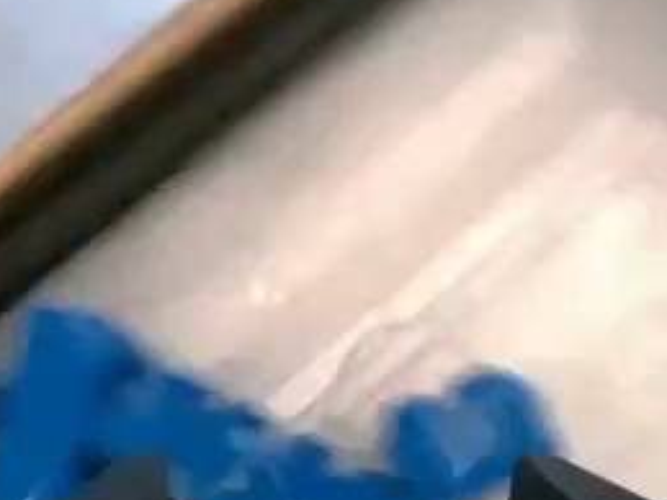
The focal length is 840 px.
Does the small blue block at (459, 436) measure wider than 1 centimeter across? Yes.
